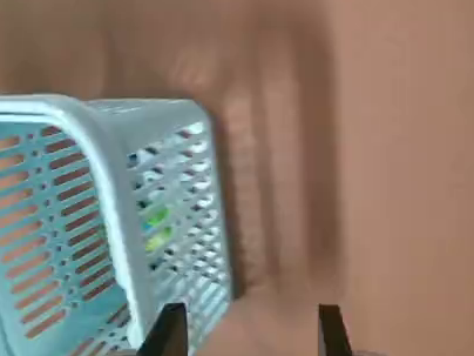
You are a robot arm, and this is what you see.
the blue basket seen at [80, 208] offset from the gripper tips along pointing direction	377 mm
the blue basket sideways correction	227 mm to the left
